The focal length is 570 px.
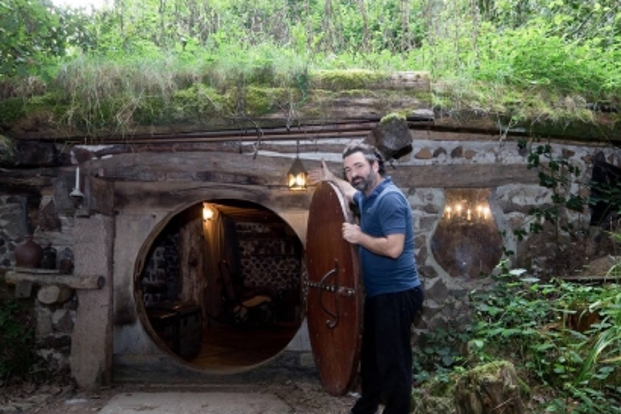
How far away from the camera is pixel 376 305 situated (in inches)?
129

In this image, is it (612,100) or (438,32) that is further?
(438,32)

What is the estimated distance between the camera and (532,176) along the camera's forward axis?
5009mm

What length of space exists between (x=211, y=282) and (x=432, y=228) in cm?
605

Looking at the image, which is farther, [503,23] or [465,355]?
[503,23]

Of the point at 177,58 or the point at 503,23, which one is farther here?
the point at 503,23

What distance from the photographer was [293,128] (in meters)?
4.75

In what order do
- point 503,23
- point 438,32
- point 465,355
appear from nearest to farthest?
point 465,355 → point 438,32 → point 503,23

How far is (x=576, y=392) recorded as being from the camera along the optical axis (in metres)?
3.26

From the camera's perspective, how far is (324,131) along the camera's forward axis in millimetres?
4723

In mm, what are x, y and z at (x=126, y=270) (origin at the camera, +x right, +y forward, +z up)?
(-1654, 5204, -576)

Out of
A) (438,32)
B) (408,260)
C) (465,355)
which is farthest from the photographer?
(438,32)

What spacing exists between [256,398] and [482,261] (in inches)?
86.9

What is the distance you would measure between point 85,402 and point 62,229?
64.0 inches

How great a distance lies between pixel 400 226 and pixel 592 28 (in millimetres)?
5326

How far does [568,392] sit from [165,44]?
16.1 feet

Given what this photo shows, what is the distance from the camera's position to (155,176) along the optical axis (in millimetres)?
5036

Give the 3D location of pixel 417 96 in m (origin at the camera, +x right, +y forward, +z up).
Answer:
(0.86, 4.67, 0.89)

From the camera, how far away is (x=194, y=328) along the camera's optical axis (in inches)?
317

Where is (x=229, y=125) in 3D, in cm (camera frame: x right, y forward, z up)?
(-66, 476, 66)

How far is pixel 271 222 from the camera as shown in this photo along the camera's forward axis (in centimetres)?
1193

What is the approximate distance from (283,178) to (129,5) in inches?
117

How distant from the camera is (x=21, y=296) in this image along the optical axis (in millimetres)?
5138
